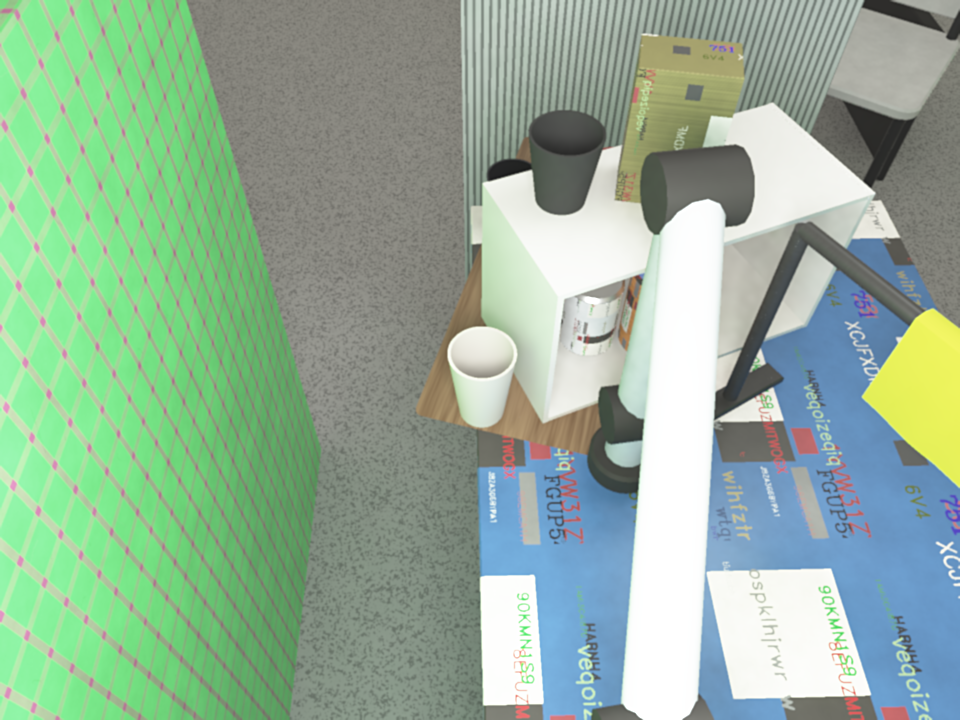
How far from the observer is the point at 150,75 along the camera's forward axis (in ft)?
2.76

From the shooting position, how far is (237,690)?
1.12m

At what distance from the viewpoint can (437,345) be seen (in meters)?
1.98

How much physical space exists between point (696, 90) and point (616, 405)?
1.050 feet

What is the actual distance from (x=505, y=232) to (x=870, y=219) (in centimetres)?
66.5

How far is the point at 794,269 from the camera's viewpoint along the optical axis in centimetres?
78.5

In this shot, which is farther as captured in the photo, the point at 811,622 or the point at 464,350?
the point at 464,350

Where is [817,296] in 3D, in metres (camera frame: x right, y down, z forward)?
(0.441, -0.083, 1.011)

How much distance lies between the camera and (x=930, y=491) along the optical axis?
0.91 metres

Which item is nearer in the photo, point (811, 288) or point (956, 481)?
point (956, 481)

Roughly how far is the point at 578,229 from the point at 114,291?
47.4cm

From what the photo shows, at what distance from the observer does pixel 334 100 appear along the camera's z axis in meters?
2.64

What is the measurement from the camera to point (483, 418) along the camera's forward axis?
3.075 feet

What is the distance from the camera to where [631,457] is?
2.845ft

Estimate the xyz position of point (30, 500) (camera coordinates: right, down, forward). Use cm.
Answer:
(-34.7, 10.8, 59.7)

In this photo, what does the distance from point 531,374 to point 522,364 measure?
2.6 centimetres

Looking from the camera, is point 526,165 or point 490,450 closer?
point 490,450
